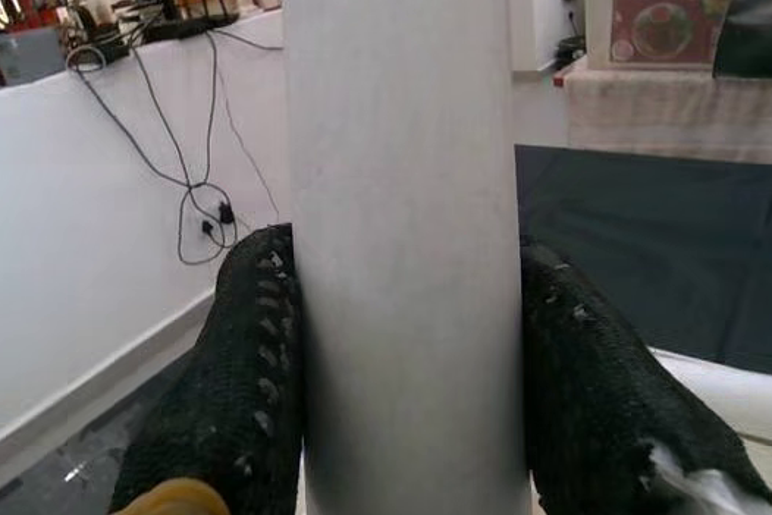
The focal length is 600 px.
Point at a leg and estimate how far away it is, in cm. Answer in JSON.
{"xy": [401, 251], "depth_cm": 7.3}
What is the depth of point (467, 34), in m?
0.072
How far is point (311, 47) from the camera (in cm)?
7.5
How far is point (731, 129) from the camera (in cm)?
85.2
